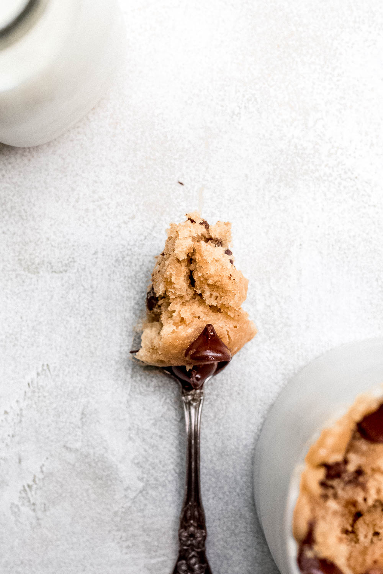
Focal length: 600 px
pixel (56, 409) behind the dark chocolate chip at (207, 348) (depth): 1.3 in.
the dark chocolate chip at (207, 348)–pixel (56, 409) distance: 2.8 in.
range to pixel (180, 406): 9.4 in.
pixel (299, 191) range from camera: 9.6 in.
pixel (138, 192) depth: 9.5 in.
